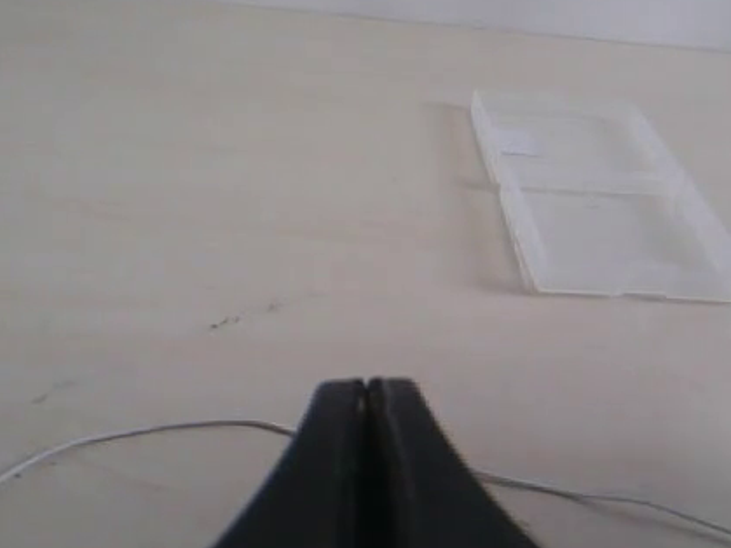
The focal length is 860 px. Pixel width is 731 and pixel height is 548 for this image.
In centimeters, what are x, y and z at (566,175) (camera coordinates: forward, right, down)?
(50.9, 11.9, -5.9)

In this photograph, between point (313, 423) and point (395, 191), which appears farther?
point (395, 191)

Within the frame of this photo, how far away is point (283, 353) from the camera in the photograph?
369 mm

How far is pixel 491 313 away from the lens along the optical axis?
407 millimetres

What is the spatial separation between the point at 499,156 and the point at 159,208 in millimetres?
207

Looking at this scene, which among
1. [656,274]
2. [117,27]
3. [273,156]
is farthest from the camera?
[117,27]

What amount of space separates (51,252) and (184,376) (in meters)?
0.101

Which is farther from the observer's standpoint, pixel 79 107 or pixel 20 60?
pixel 20 60

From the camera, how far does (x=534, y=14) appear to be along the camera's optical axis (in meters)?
0.667

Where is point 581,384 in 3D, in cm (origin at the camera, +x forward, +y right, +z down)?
(37.8, 9.4, 4.8)

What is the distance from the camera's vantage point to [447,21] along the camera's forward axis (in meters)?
0.666

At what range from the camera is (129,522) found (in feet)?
0.983

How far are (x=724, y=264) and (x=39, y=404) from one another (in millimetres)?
343

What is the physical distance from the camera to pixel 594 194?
19.52 inches

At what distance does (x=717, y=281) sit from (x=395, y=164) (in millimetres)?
184

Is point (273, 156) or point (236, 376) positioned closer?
point (236, 376)

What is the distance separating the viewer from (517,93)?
1.932 feet

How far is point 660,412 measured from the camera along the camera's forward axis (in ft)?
1.217

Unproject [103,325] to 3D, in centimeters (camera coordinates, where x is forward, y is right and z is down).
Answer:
(36.9, -11.2, 2.2)

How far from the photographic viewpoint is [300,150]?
49.7 cm

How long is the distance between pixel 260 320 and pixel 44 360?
0.296 ft

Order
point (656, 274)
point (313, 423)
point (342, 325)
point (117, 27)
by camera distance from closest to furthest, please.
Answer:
1. point (313, 423)
2. point (342, 325)
3. point (656, 274)
4. point (117, 27)

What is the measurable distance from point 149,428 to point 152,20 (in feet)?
1.226
